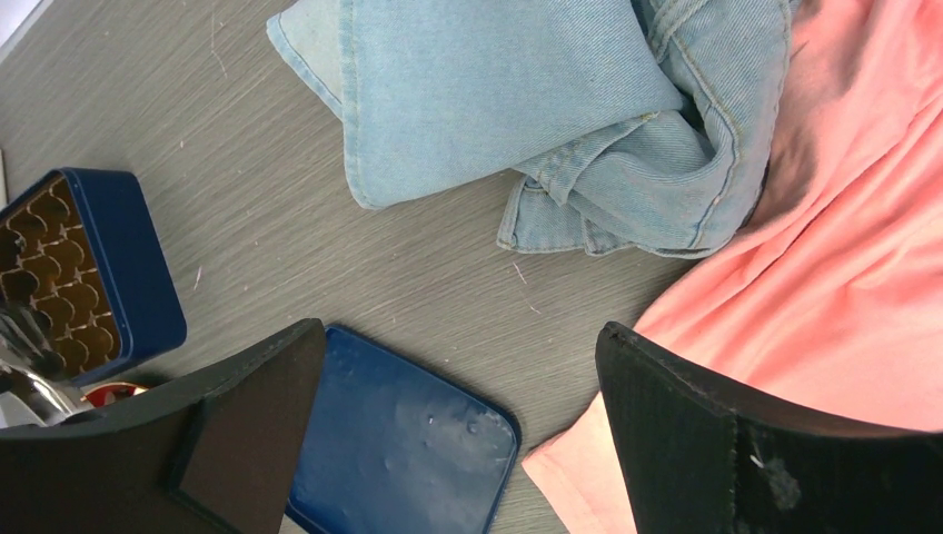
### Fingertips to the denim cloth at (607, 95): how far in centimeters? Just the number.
12.3

